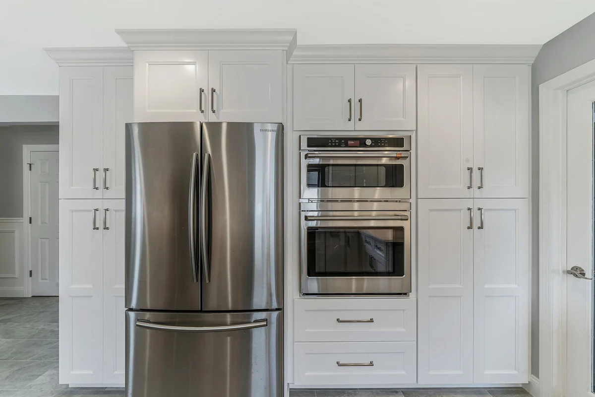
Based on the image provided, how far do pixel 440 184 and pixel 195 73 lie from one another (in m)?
1.72

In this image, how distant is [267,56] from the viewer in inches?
78.1

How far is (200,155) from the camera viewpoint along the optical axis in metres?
1.80

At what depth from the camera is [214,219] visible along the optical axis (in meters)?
1.80

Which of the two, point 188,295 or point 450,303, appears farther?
point 450,303

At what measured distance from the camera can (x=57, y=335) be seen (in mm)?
3254

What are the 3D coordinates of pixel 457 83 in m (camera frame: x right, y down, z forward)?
(1.06, -0.77, 2.16)

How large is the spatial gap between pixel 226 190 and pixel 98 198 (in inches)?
40.3

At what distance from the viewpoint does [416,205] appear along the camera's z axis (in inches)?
85.3

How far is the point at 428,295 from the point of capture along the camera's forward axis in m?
2.16

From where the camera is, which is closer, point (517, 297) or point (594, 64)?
point (594, 64)

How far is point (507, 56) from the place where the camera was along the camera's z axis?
2146mm

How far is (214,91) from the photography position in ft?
6.55

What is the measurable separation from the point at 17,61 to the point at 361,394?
3580 millimetres

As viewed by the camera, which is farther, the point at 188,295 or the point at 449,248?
the point at 449,248

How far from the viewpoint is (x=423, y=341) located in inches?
85.0

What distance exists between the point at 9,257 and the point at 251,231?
4658 millimetres

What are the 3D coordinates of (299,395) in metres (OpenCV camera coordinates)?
(0.01, 1.34, 2.22)

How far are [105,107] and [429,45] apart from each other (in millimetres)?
2170

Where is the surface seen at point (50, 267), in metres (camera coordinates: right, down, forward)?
(-3.44, 0.96, 4.53)

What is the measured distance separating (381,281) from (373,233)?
12.5 inches
